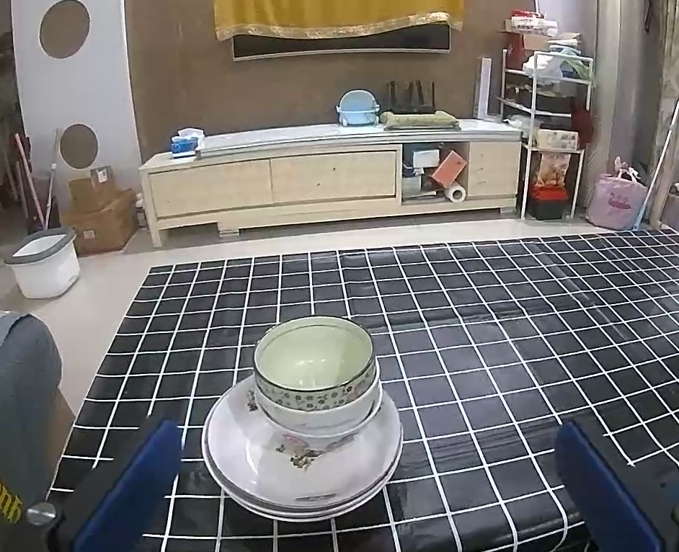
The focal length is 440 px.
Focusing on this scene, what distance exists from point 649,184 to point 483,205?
98.0 centimetres

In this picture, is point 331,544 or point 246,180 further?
point 246,180

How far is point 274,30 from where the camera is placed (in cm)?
186.4

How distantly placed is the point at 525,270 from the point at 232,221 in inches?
59.85

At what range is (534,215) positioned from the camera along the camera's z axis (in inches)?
84.43

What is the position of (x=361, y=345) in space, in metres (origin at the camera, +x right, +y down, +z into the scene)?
(0.019, 0.062, 0.395)

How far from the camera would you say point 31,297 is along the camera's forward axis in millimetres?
1569

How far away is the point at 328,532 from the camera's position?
0.330 meters

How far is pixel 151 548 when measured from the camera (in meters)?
0.309

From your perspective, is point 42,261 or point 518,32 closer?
point 42,261

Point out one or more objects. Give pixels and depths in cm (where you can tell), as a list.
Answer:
- bowls (316, 382)
- checkered table (540, 353): 52.7 cm

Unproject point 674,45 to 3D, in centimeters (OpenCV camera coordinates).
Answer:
(171.8, -123.4, 160.0)

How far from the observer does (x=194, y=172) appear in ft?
6.088

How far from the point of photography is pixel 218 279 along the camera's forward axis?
0.735 meters

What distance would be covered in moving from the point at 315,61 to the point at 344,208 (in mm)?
767

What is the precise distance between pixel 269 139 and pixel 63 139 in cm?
115.4

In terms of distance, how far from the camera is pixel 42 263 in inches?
59.34

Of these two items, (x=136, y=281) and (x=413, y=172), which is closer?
(x=136, y=281)
